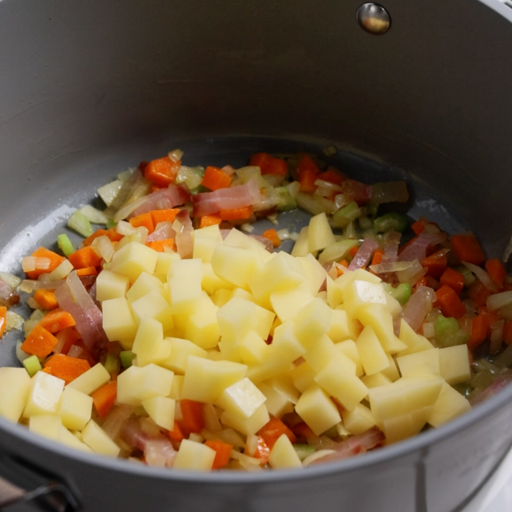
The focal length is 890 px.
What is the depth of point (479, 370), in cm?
31.2
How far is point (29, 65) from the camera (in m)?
0.334
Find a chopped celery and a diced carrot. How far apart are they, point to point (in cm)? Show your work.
Chopped celery: pixel (390, 223), depth ~ 35.5 cm
Diced carrot: pixel (67, 367), depth ~ 30.8 cm
Offset in the image plane ~ 13.0 cm
Depth offset = 35.5 - 30.8 = 4.7 cm
Straight-line distance = sqrt(offset in the image plane**2 + depth offset**2) = sqrt(13.0**2 + 4.7**2) = 13.8 cm
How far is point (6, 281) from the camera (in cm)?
34.2
